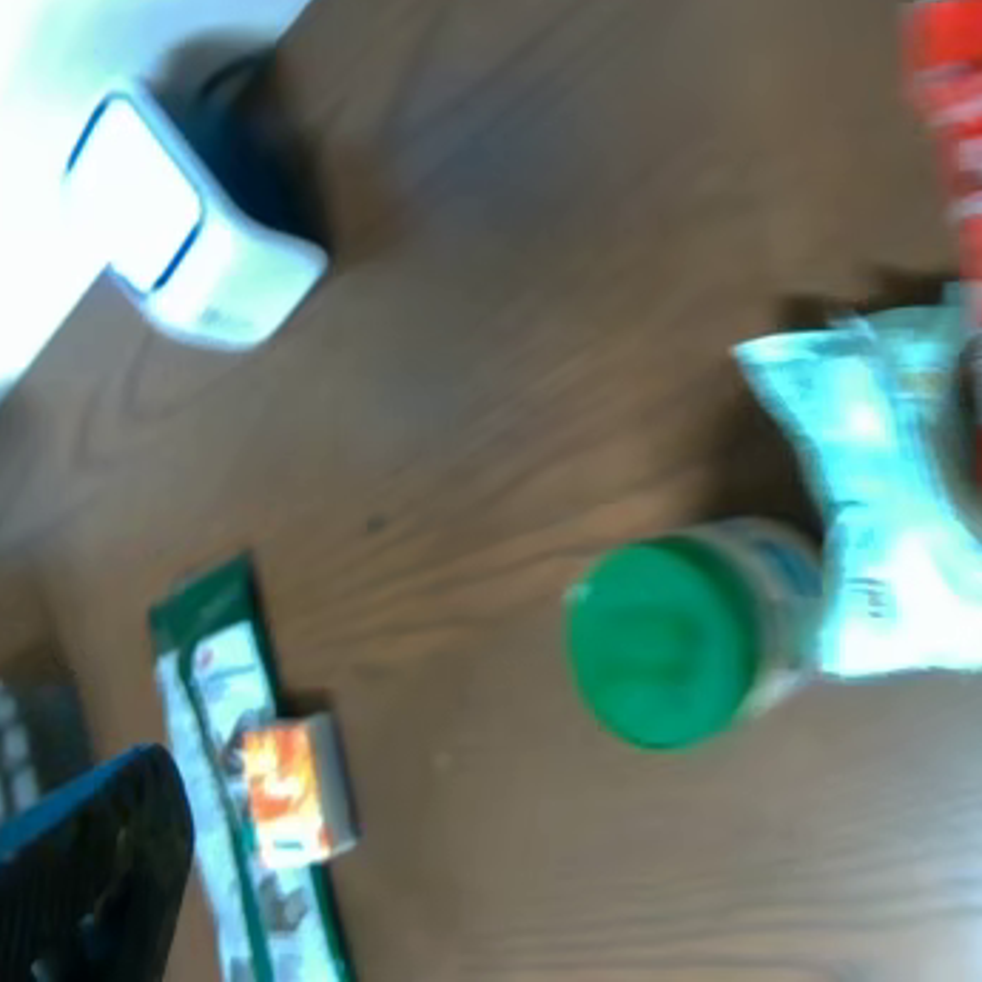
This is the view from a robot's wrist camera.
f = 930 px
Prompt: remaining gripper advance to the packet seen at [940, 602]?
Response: 6.8 inches.

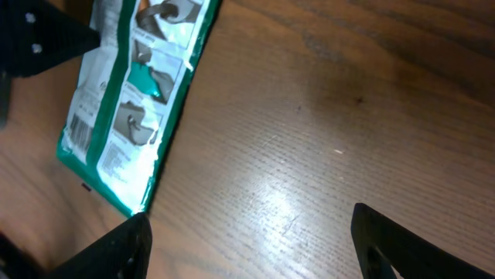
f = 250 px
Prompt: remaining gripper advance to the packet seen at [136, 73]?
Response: 5.5 inches.

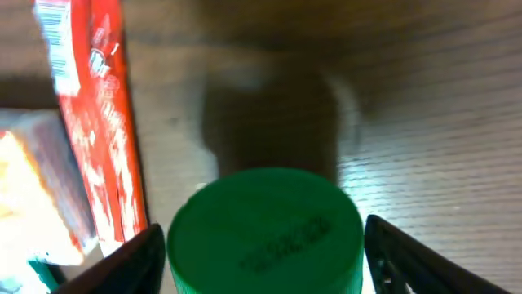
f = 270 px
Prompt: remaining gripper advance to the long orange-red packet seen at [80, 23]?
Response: 1.5 inches.

